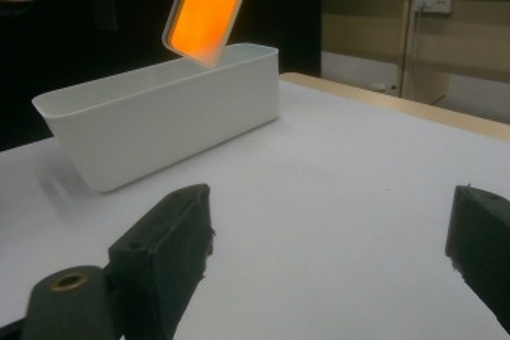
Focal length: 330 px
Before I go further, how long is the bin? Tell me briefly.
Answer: I'd put the bin at 25.6 cm.
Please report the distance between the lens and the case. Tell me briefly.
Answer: The depth is 38.0 cm.
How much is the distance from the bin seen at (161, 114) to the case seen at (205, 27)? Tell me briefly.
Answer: Around 11.7 cm, point to point.
